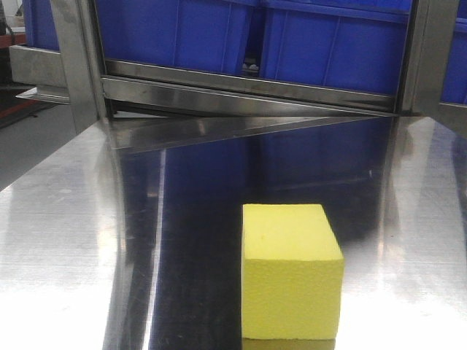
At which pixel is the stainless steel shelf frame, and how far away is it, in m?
(140, 107), 0.769 m
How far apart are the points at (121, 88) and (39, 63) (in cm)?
18.4
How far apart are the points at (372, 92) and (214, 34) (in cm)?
34.6
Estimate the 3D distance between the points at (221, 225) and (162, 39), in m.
0.51
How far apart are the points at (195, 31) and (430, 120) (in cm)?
48.5
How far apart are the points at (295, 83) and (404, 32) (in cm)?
21.6
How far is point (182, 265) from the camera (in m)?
0.29
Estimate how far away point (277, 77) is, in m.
0.74
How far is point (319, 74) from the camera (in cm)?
73.6
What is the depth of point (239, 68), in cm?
75.8
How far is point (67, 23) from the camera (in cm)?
63.5
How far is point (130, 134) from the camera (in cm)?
71.7
